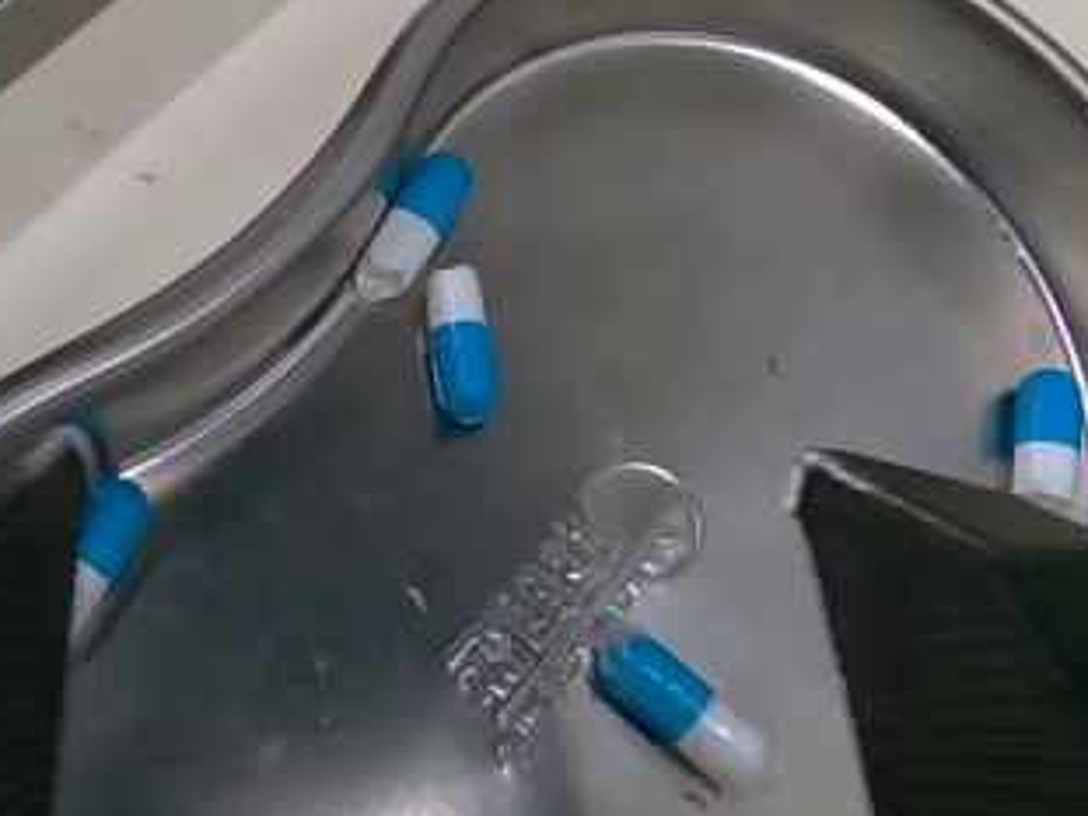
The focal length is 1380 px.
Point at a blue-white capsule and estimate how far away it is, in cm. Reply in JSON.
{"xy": [113, 530], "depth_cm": 14.8}
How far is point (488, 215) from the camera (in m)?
0.172
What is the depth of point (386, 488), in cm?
16.0
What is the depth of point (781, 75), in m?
0.184
